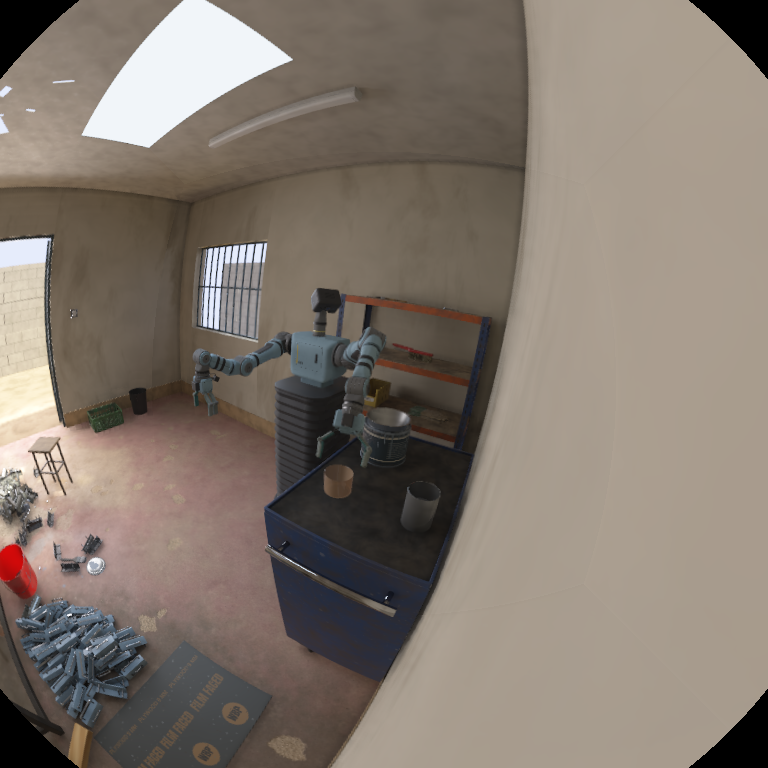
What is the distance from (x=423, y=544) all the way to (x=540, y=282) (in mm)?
659

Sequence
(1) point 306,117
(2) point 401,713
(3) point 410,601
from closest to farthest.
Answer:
(2) point 401,713
(3) point 410,601
(1) point 306,117

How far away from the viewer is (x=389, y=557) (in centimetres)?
60.8

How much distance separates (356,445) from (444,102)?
5.533 ft

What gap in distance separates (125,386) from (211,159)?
9.039 feet

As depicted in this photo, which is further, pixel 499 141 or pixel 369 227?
pixel 369 227

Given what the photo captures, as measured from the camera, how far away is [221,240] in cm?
263.8

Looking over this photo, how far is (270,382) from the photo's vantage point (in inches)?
107.06

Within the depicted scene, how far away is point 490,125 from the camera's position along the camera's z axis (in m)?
1.09

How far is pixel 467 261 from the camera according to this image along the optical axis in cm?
180.2

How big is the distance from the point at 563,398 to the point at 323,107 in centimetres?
176.8

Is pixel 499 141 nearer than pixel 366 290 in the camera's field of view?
Yes

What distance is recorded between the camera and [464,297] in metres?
1.87

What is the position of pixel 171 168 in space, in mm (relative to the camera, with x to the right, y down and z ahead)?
(-1902, -1928, 1648)

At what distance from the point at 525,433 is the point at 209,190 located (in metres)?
3.75

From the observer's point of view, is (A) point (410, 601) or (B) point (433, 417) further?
(B) point (433, 417)

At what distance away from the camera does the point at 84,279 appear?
182.5 centimetres

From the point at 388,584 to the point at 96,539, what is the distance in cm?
196.8

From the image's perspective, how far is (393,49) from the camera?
0.62m

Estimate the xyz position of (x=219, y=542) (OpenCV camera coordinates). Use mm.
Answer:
(-1036, 998, 1475)

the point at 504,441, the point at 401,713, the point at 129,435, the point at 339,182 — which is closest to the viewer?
the point at 401,713

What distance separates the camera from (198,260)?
2.91 meters

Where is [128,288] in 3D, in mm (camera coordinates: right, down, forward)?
(-2964, -1108, 2394)
